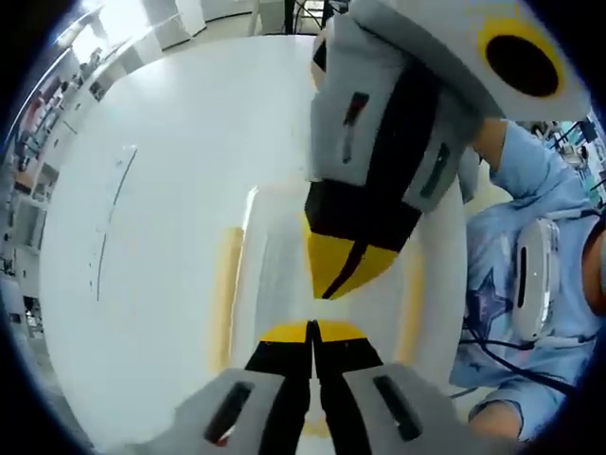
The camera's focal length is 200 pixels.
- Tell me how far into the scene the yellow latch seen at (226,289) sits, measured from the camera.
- 19.6 centimeters
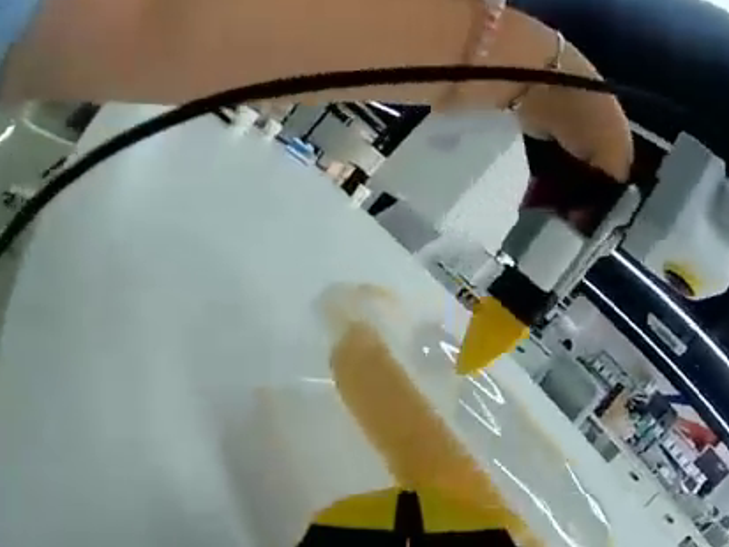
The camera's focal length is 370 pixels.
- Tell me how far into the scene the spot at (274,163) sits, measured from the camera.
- 103.3 centimeters
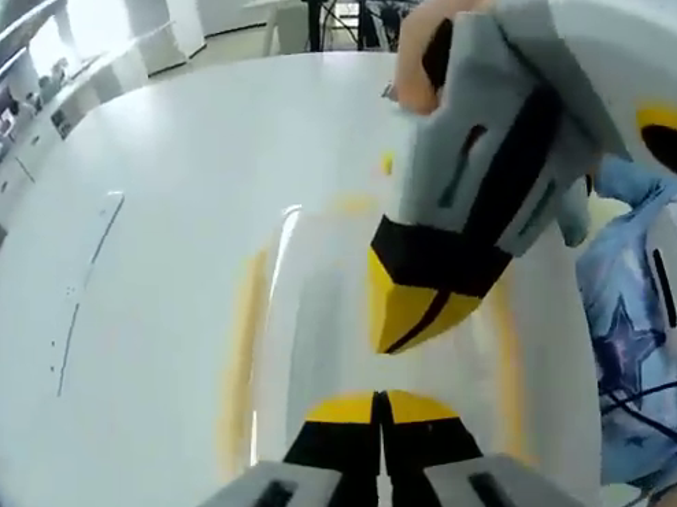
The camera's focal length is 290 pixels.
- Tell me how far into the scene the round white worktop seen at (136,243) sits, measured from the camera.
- 28.2 centimeters
